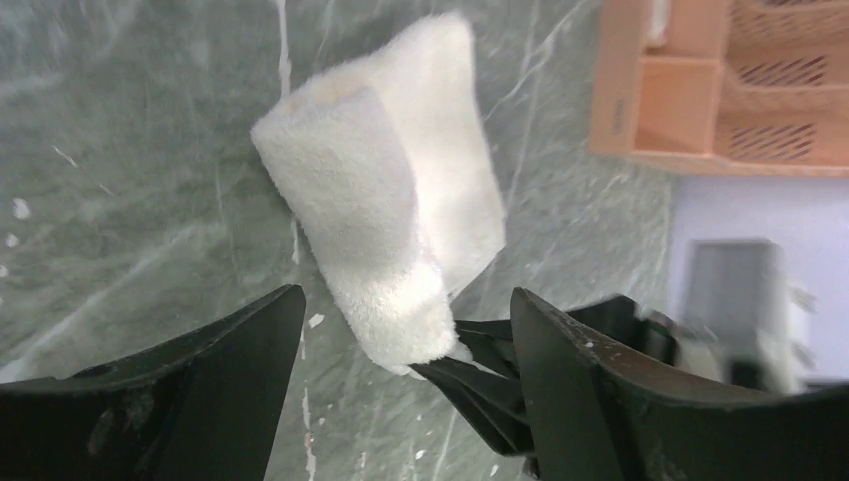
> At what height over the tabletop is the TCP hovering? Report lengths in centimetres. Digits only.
9.1
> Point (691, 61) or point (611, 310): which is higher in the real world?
point (611, 310)
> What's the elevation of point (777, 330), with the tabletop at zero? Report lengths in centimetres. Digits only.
18.6
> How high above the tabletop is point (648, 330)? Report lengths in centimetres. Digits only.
14.2
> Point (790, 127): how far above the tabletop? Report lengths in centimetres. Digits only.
12.3
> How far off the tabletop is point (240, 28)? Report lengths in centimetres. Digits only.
0.0
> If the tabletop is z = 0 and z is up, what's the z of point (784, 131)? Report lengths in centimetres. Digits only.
11.8
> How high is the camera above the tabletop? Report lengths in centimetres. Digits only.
19.9
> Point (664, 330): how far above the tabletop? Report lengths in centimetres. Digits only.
14.6
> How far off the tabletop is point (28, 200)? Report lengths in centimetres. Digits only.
0.0
